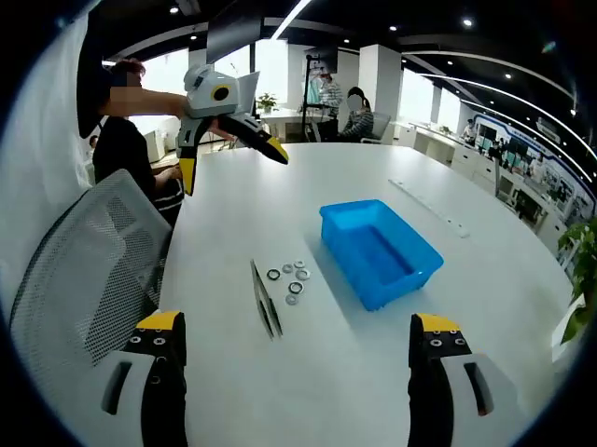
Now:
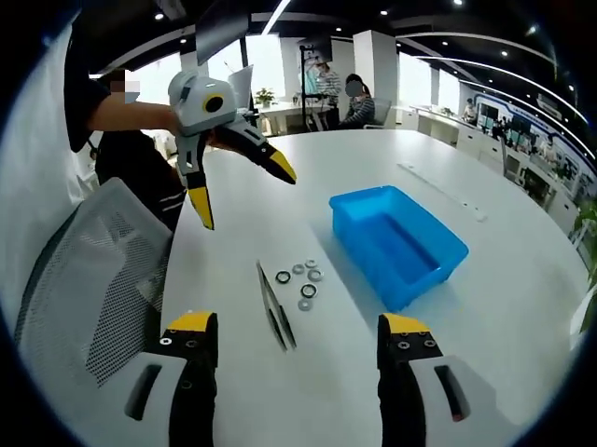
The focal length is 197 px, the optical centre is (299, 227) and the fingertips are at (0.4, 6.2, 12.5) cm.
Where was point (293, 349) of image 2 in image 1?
[279, 337]
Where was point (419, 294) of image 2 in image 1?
[394, 298]
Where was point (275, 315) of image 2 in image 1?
[265, 306]
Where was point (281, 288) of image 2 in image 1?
[271, 283]
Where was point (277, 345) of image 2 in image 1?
[266, 334]
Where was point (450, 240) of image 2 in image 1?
[427, 252]
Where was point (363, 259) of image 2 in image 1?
[346, 263]
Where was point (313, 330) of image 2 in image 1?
[299, 322]
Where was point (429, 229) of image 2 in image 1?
[409, 242]
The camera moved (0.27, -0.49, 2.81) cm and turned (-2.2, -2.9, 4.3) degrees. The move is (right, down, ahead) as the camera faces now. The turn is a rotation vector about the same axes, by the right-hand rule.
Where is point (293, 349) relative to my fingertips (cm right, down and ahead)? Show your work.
Match in image 1: (279, 337)
Lens distortion: too large to triangulate
Depth by eye: about 16.1 cm
Right of the camera: about -0.6 cm
Down from the camera: about 11.6 cm
From the fingertips = (right, down, depth) - fingertips = (-0.6, 11.6, 16.1) - (0.4, 6.2, 12.5) = (-1.0, 5.4, 3.6) cm
Is that point where the fingertips would close? no
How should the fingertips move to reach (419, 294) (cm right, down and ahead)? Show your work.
Match in image 1: (394, 298)
Lens distortion: too large to triangulate
Depth by eye: about 17.7 cm
Right of the camera: about 13.0 cm
Down from the camera: about 7.3 cm
From the fingertips = (right, down, depth) - fingertips = (13.0, 7.3, 17.7) - (0.4, 6.2, 12.5) = (12.6, 1.1, 5.2) cm
Is that point where the fingertips would close? no
